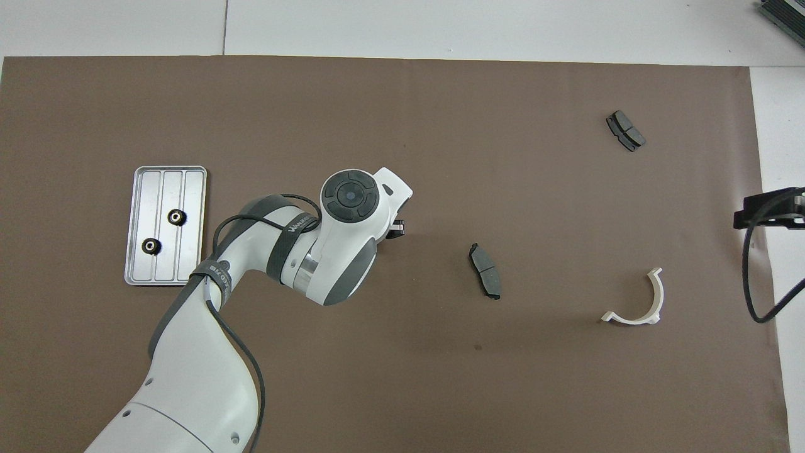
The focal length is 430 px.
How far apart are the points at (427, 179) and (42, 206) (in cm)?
79.3
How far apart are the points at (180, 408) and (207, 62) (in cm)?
79.0
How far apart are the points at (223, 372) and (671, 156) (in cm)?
92.3
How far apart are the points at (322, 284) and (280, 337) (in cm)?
37.2
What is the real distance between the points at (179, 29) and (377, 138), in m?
0.500
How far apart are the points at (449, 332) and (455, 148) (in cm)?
37.7
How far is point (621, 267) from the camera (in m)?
0.872
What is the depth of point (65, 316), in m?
0.847
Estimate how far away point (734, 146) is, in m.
0.905
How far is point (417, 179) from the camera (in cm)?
89.5
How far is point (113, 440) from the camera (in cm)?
34.2
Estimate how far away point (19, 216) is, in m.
0.884
